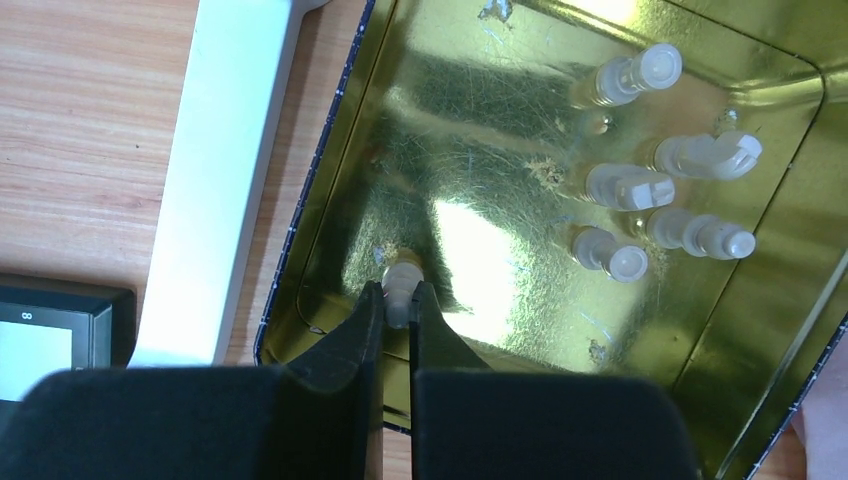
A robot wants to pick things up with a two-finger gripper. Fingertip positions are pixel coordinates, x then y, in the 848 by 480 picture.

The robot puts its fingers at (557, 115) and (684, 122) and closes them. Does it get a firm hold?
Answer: No

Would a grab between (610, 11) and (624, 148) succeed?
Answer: Yes

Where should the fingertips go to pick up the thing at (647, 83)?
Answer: [[610, 30], [635, 128]]

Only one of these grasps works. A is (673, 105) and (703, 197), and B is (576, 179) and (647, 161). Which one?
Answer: B

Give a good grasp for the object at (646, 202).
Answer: [[597, 141], [626, 222]]

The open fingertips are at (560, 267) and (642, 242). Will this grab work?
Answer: Yes

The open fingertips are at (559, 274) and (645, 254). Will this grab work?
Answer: Yes

